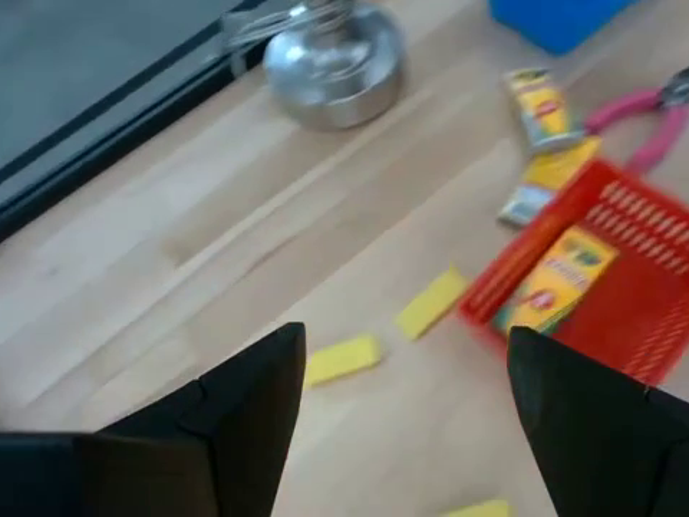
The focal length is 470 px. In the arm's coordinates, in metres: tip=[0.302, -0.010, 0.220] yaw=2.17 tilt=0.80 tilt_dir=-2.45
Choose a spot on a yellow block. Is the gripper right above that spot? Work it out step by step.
Yellow block: at (435, 300)
Where the gripper would land: (410, 437)
Error right in the image ≈ 0.022 m
Error up in the image ≈ 0.095 m
Image right, in the arm's axes = (cos(yaw), sin(yaw)) = (cos(2.17), sin(2.17)) = (-0.564, 0.826)
Image up, in the arm's axes = (-sin(yaw), cos(yaw)) = (-0.826, -0.564)
Move = error right * image right + error up * image up = 0.022 * (-0.564, 0.826) + 0.095 * (-0.826, -0.564) = (-0.091, -0.035) m
New position = tip + move = (0.302, -0.010) + (-0.091, -0.035) = (0.211, -0.045) m
Distance to move = sqrt((-0.091)^2 + (-0.035)^2) = 0.097 m
Lined up (within 0.02 m)? 0.097 >= 0.02, so no
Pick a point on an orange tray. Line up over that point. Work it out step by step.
Orange tray: at (639, 316)
Where the gripper would land: (410, 437)
Error right in the image ≈ 0.166 m
Error up in the image ≈ 0.078 m
Image right, in the arm's axes = (cos(yaw), sin(yaw)) = (cos(2.17), sin(2.17)) = (-0.564, 0.826)
Image up, in the arm's axes = (-sin(yaw), cos(yaw)) = (-0.826, -0.564)
Move = error right * image right + error up * image up = 0.166 * (-0.564, 0.826) + 0.078 * (-0.826, -0.564) = (-0.158, 0.093) m
New position = tip + move = (0.302, -0.010) + (-0.158, 0.093) = (0.144, 0.083) m
Distance to move = sqrt((-0.158)^2 + 0.093^2) = 0.183 m
Already lined up (within 0.02 m)? 0.183 >= 0.02, so no
